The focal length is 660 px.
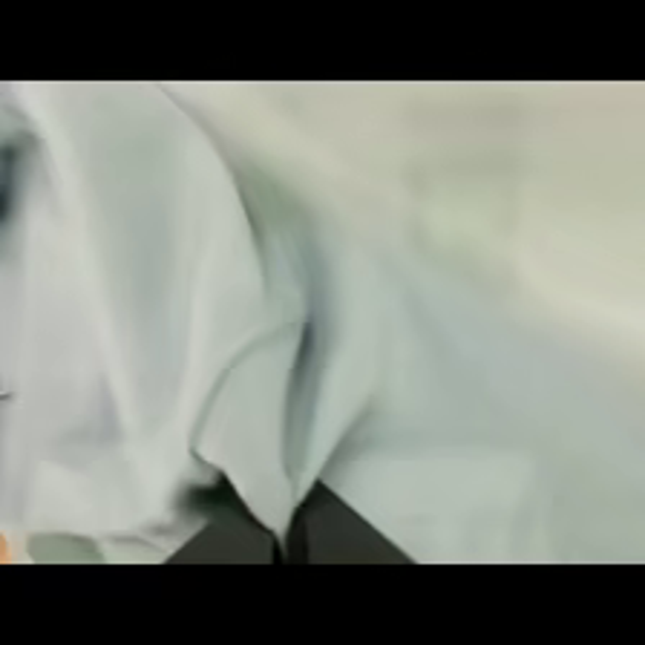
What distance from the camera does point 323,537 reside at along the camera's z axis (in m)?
0.146
